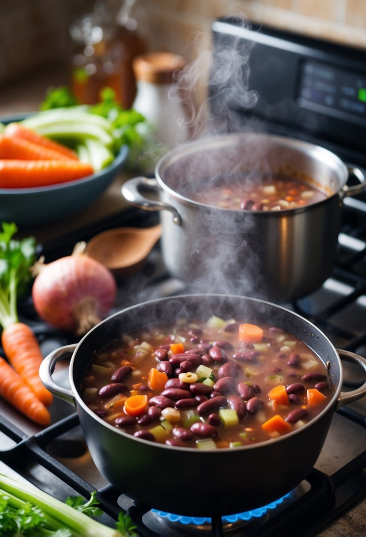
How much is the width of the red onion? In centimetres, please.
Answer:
It's about 8.7 cm across.
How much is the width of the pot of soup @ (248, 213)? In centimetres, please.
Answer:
It's about 22.4 cm across.
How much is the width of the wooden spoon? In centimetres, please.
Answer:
It's about 5.6 cm across.
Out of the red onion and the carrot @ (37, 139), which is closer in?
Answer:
The red onion, it seems.
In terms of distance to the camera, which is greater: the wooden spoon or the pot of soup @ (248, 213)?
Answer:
I'd go with the wooden spoon.
